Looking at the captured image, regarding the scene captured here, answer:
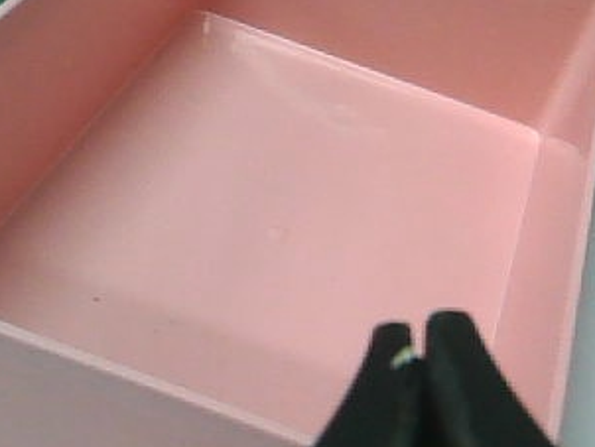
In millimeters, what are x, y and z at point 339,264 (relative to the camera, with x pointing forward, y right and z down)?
(451, 20, 19)

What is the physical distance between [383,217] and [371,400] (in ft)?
1.265

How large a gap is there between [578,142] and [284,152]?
151mm

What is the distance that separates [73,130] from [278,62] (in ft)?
0.432

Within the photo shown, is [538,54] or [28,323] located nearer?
[28,323]

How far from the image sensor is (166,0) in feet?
1.704

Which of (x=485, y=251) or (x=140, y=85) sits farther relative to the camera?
(x=140, y=85)

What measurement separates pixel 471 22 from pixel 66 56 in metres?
0.214

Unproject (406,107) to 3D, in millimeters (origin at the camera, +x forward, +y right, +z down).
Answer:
(542, 61, -65)

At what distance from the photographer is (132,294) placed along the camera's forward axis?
420 mm

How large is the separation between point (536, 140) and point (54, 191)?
0.857 ft

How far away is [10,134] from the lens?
413mm

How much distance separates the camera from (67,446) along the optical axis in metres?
0.320

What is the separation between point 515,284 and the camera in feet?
1.446

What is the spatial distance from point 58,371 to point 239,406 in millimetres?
117

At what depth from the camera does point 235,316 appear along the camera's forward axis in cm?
42.2

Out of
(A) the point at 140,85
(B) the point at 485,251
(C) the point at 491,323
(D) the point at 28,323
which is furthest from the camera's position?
(A) the point at 140,85

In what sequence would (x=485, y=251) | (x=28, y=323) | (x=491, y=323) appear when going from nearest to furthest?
1. (x=28, y=323)
2. (x=491, y=323)
3. (x=485, y=251)

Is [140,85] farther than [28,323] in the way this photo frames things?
Yes

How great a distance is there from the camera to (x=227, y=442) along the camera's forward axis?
0.940 ft

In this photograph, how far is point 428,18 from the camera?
20.61 inches

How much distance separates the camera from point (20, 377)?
11.76 inches

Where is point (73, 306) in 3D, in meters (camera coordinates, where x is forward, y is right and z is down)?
(0.411, -0.089, 0.032)
